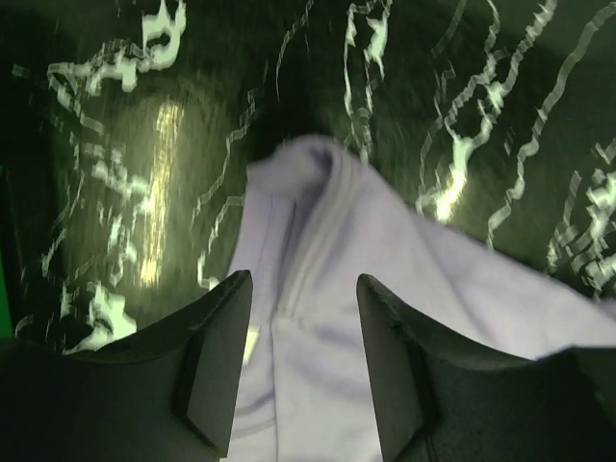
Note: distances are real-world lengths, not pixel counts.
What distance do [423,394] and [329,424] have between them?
220mm

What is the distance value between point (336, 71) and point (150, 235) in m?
0.120

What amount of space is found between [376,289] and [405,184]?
0.288 ft

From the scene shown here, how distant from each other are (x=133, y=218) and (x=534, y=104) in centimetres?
20.8

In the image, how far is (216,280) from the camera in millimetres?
204

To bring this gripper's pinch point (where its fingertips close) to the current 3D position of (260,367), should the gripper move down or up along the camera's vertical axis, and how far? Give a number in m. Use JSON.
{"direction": "down", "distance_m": 0.062}

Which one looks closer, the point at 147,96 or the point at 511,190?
the point at 147,96

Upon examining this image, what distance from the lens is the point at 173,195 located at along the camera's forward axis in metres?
0.182

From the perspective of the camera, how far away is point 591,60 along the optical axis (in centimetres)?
18.0

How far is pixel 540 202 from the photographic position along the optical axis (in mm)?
209

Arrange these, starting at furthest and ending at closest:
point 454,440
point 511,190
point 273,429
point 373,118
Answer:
1. point 273,429
2. point 511,190
3. point 373,118
4. point 454,440

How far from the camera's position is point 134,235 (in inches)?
7.39

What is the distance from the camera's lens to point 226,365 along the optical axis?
0.109 m

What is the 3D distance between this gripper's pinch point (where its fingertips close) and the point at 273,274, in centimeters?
5.7

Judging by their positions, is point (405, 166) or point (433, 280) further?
point (433, 280)

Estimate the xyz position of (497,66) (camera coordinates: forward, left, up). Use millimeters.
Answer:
(176, -89, 79)

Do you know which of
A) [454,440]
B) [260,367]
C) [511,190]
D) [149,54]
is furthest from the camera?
[260,367]

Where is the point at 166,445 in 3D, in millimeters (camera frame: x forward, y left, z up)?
(70, 27, -40)

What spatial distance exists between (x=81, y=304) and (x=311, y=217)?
0.132 meters

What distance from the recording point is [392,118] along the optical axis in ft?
0.590

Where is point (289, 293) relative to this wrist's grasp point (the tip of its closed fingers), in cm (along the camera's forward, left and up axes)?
(5.9, 0.9, -1.3)

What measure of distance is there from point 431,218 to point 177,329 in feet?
0.509

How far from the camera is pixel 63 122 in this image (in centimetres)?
16.3

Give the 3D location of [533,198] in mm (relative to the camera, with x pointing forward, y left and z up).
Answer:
(207, -125, 20)

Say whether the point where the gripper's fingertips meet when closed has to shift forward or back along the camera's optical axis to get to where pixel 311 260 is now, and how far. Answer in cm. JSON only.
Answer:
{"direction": "forward", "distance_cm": 5.2}

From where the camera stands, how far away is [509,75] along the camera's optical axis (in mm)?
178
